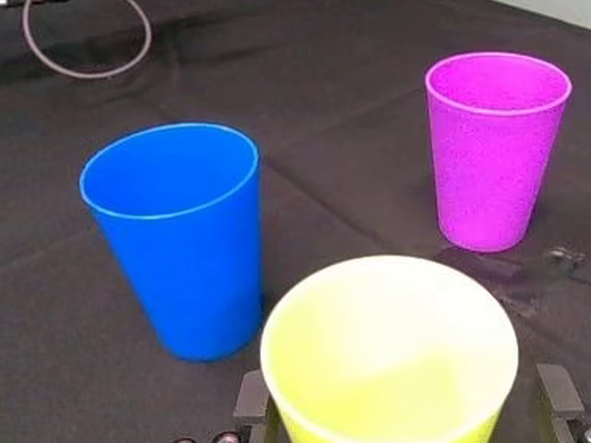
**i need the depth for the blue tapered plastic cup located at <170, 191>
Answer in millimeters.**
Roughly 261 millimeters.

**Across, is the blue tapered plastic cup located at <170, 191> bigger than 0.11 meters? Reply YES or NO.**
NO.

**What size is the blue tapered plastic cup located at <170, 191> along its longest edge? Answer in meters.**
Roughly 0.093 meters.

